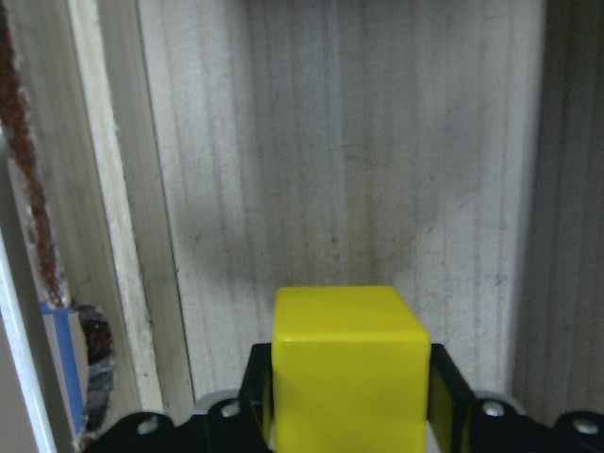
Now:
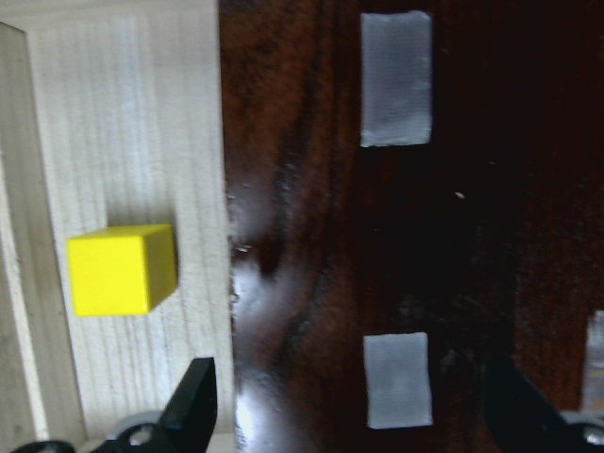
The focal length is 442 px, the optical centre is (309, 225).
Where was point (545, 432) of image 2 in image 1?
on the gripper
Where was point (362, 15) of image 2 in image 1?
out of view
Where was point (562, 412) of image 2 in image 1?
on the gripper
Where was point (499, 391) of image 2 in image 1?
on the gripper
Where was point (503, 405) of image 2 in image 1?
on the gripper
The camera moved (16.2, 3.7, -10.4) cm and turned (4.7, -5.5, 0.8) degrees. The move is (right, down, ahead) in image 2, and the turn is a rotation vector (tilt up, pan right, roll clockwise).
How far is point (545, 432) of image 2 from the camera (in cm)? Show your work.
Same point in image 1: it moves with the camera, so can't triangulate
Depth by eye: about 10.5 cm
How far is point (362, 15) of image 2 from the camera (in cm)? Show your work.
Same point in image 1: out of view, so can't triangulate
Depth by eye: about 18.8 cm
